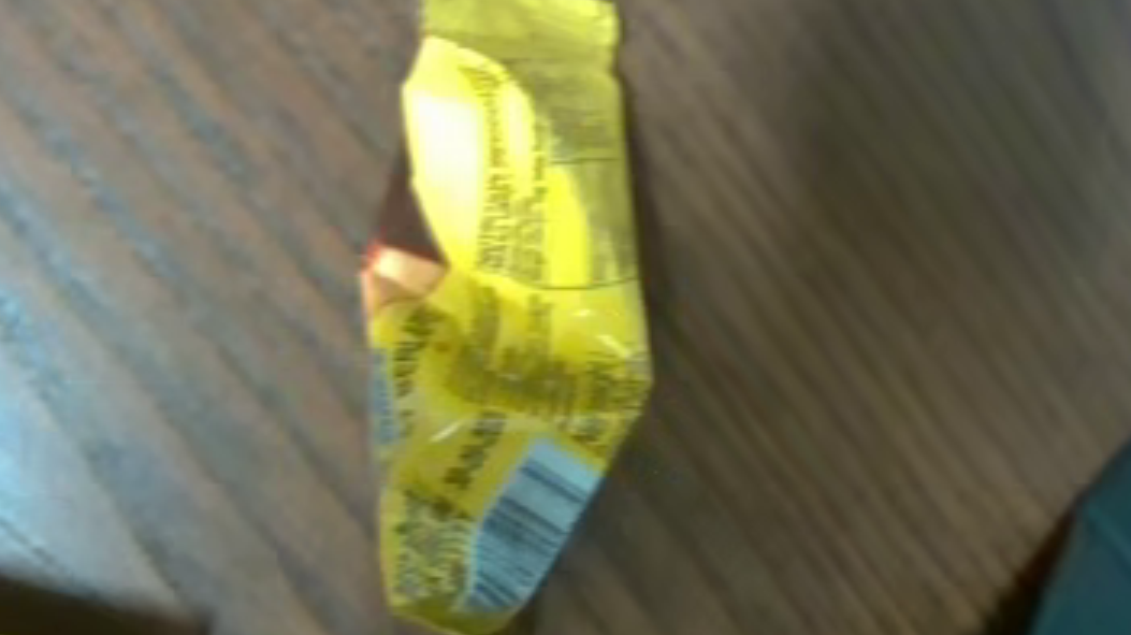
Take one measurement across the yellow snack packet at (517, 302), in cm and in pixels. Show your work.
Actual size ≈ 4.3 cm
Edge pixels: (367, 312), (641, 294)
Size in the image = √((641 - 367)² + (312 - 294)²) = 275 px
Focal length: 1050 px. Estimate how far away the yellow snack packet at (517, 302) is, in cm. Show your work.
Distance = focal length · actual size / size in the image = 1050 · 4.3 / 275 = 16.4 cm
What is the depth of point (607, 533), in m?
0.195
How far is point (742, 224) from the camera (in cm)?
19.2
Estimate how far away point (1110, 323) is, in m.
0.211
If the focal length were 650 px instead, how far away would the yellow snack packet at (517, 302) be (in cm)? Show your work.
Distance = focal length · actual size / size in the image = 650 · 4.3 / 275 = 10.2 cm
